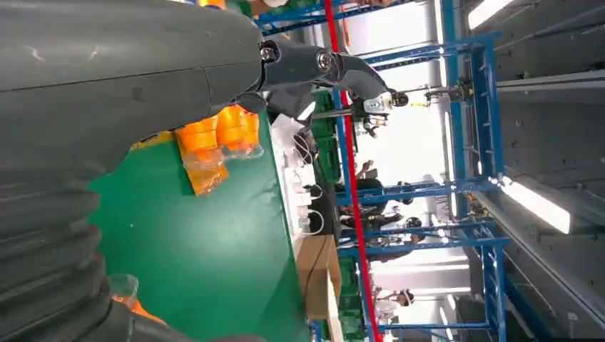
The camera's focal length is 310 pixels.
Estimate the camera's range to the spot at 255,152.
65.4 cm
